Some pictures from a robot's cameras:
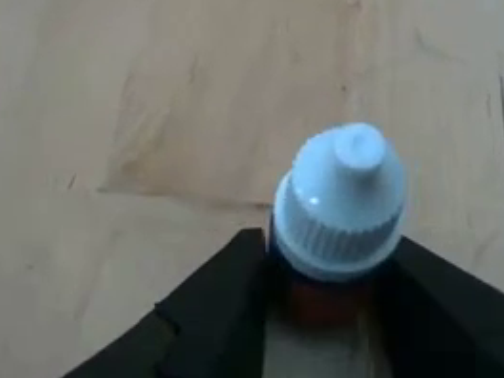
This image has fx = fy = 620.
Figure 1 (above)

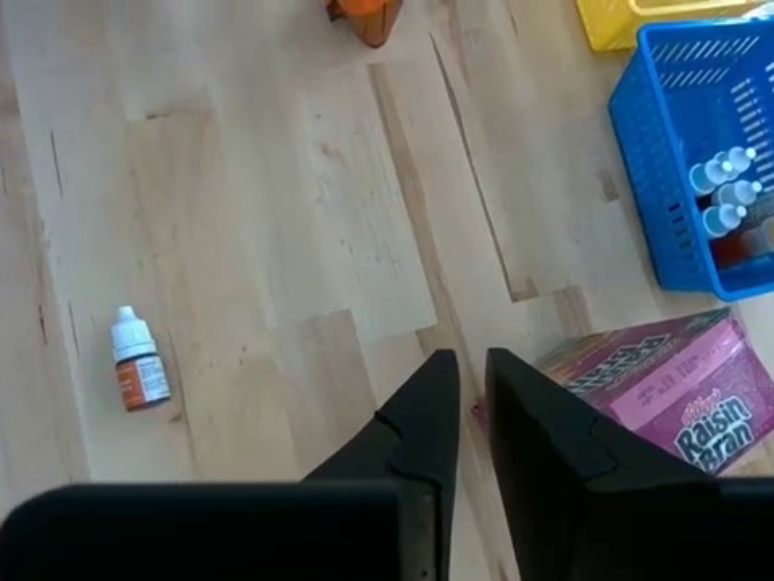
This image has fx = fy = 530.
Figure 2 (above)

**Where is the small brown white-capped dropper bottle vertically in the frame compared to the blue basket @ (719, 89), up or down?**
down

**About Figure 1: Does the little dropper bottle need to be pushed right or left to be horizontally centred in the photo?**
left

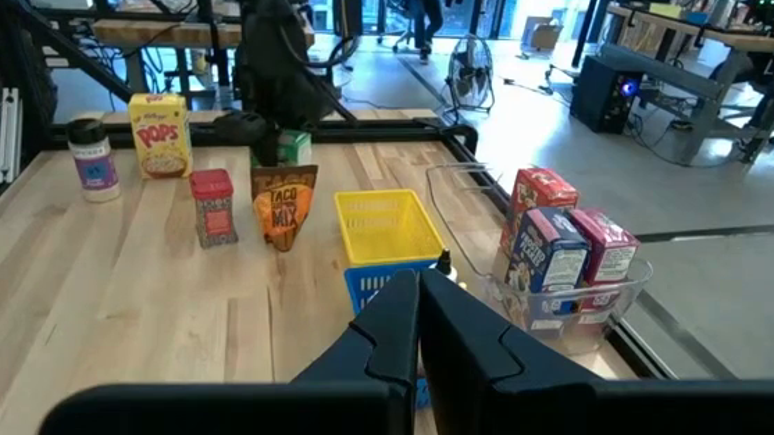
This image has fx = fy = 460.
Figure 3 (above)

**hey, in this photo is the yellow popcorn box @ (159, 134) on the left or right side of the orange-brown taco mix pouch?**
left

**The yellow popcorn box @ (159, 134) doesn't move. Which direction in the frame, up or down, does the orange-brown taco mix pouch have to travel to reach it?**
up

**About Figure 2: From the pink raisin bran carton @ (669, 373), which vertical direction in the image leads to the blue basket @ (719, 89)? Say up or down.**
up

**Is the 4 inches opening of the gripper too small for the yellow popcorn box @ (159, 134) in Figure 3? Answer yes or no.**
No

